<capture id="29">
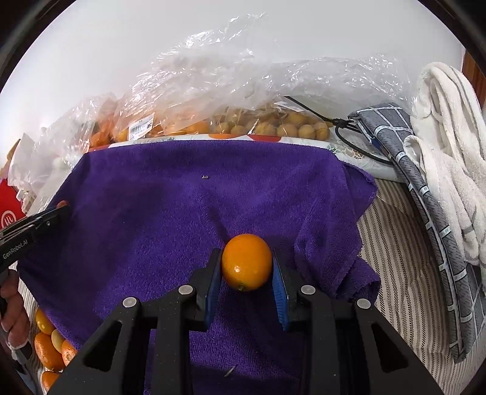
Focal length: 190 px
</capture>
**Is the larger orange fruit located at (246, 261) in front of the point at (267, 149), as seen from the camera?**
yep

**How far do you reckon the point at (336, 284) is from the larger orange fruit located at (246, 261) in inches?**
2.0 inches

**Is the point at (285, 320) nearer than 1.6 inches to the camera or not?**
nope

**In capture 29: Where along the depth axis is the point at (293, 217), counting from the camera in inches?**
5.6 inches

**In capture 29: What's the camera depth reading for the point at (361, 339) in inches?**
1.7 inches

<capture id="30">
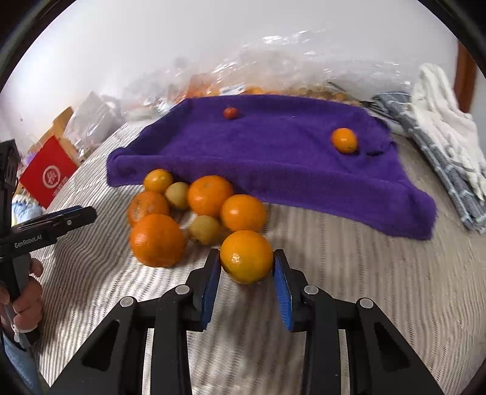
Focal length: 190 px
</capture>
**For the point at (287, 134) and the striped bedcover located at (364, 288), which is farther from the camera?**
the point at (287, 134)

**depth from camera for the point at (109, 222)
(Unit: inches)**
6.8 inches

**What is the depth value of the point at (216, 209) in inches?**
5.8 inches

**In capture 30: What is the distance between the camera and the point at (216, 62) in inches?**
14.4 inches

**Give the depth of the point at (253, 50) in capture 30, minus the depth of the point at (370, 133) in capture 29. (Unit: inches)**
5.0 inches

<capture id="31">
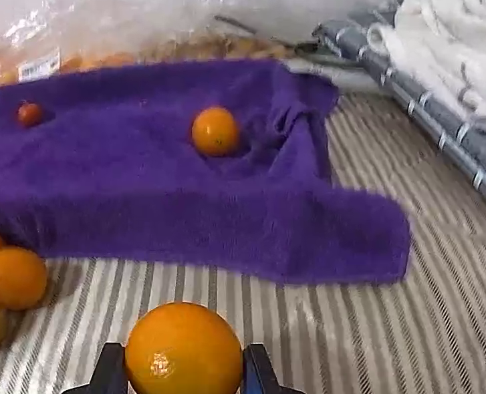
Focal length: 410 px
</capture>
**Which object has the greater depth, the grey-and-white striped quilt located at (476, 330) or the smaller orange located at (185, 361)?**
the grey-and-white striped quilt

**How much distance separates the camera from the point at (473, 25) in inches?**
10.3 inches

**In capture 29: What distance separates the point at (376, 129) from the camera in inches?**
6.3 inches

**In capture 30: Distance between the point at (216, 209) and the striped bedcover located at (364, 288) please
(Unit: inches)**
5.1 inches

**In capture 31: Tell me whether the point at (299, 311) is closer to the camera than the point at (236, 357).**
nope

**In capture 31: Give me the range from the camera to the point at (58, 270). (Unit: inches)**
7.9 inches

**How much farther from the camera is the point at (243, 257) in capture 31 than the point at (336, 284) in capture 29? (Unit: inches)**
4.2 inches

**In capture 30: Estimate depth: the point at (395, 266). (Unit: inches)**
4.4 inches

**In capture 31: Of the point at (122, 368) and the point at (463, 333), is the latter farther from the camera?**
yep

